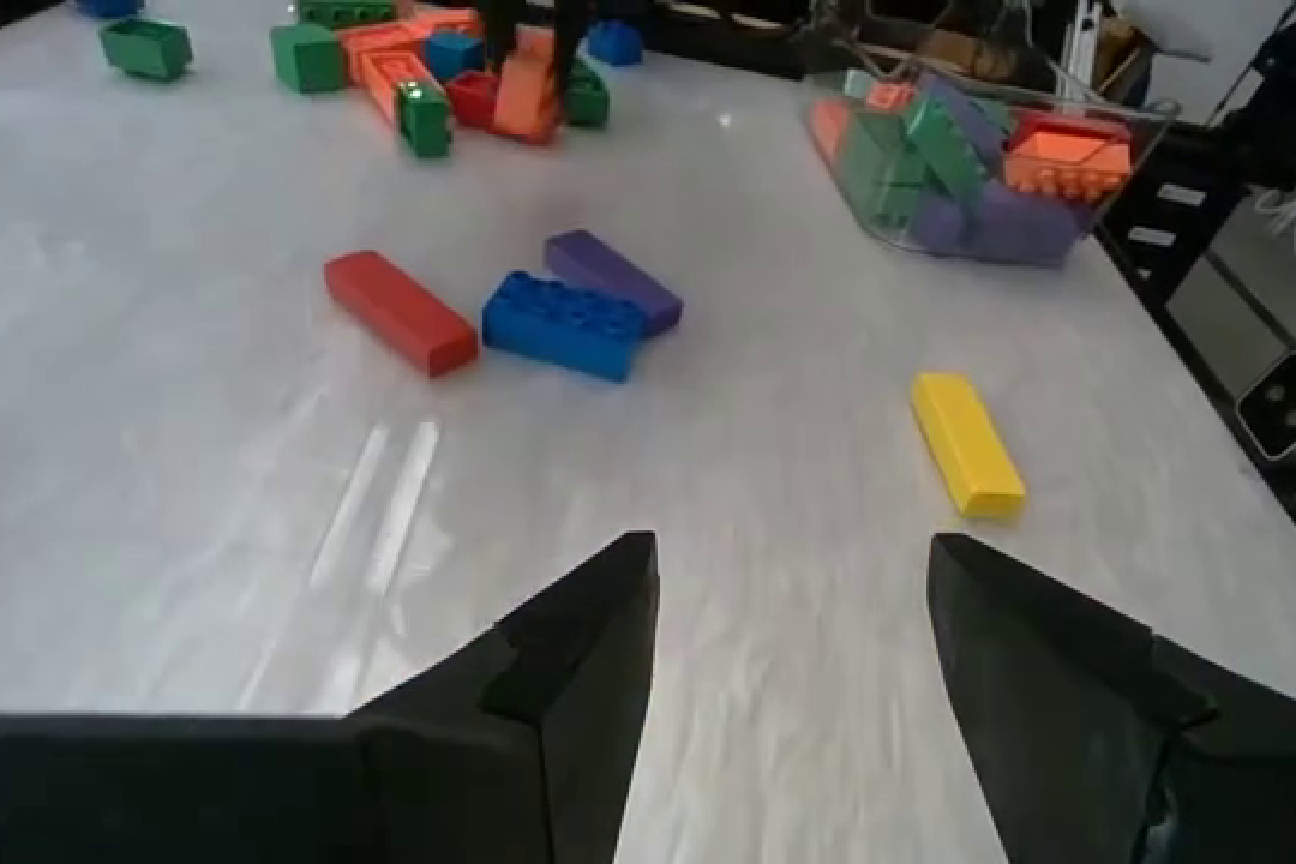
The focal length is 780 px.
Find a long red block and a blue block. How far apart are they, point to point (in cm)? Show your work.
Long red block: at (375, 289), depth ≈ 32.7 cm
Blue block: at (562, 325), depth ≈ 32.7 cm
Difference in the image plane ≈ 8.1 cm
Depth difference = 32.7 − 32.7 = 0.0 cm
Distance = √(difference in the image plane² + depth difference²) = √(8.1² + 0.0²) = 8.1 cm
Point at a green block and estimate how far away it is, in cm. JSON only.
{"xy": [147, 46], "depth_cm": 44.0}
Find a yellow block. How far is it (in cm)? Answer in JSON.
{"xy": [973, 459], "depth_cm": 32.0}
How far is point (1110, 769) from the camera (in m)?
0.064
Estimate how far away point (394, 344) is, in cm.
31.9
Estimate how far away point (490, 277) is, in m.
0.378
